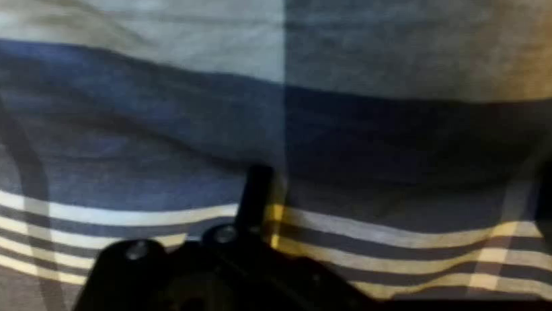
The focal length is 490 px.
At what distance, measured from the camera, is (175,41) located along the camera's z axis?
0.12 metres

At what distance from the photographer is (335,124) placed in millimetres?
136

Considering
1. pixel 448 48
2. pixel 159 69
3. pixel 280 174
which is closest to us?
pixel 448 48

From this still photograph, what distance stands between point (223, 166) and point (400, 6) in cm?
7.8

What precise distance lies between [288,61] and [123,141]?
6.5 cm

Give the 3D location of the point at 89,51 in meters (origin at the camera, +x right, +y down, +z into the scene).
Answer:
(-0.049, -0.028, 0.133)

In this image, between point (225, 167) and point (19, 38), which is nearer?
point (19, 38)

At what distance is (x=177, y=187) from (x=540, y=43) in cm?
11.8

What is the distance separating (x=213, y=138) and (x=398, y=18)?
2.59 inches

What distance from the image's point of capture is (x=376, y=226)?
167 mm

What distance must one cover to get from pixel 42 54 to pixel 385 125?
0.09m

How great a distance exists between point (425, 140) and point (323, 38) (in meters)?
0.04

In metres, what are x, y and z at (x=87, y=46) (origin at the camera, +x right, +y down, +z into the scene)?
(-0.049, -0.029, 0.133)

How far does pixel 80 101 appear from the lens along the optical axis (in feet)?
0.48

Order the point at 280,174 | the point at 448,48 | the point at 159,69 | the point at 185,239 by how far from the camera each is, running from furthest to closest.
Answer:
1. the point at 185,239
2. the point at 280,174
3. the point at 159,69
4. the point at 448,48

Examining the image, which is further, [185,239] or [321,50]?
[185,239]

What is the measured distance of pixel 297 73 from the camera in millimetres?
126

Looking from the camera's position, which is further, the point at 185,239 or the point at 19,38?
the point at 185,239

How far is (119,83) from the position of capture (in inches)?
5.47

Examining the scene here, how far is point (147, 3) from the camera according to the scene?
117 mm

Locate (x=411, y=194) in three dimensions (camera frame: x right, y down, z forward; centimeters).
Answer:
(4.3, 1.2, 15.4)

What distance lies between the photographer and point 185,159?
16.5cm

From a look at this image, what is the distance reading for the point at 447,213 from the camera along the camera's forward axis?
6.28 inches
